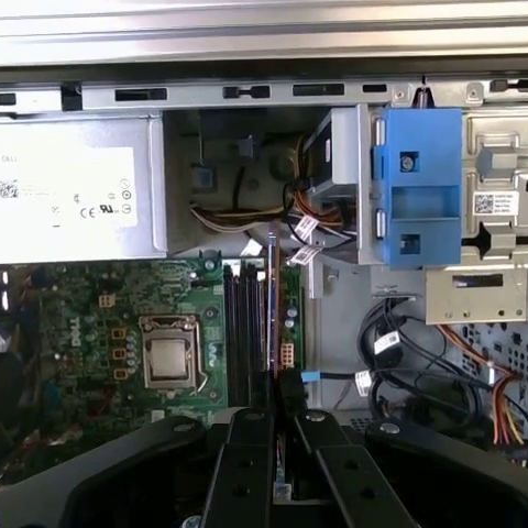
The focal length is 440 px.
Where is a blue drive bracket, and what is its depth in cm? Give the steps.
Position in the image: (418, 162)
Edge pixels: (418, 109), (418, 266)
Apparent size = 266 − 109 = 157 px
True size ≈ 8.2 cm
Distance = focal length × true size / apparent size = 440 × 8.2 / 157 = 23.0 cm
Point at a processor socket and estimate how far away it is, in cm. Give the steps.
Position in the image: (173, 362)
Edge pixels: (169, 315), (176, 389)
Apparent size = √((176 − 169)² + (389 − 315)²) = 74 px
True size ≈ 6.6 cm
Distance = focal length × true size / apparent size = 440 × 6.6 / 74 = 39.2 cm
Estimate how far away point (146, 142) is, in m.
0.236
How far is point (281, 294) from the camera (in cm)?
38.6
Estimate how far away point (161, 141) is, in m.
0.237
